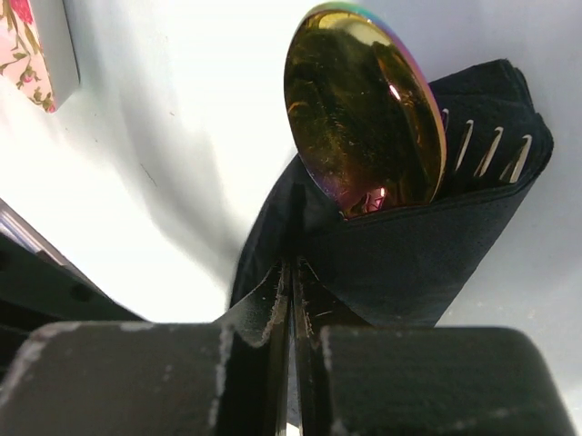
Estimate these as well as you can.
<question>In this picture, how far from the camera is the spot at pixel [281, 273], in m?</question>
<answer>Its depth is about 0.118 m.</answer>
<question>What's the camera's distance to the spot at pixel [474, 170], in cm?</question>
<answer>Close to 8.3 cm.</answer>
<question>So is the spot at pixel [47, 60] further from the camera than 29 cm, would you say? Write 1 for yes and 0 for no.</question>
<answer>0</answer>
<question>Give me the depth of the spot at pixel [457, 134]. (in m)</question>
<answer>I'd say 0.081 m.</answer>
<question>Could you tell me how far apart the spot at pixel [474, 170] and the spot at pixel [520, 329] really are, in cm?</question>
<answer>Somewhere around 5.6 cm.</answer>
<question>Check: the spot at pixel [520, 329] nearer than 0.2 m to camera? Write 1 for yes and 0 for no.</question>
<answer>1</answer>
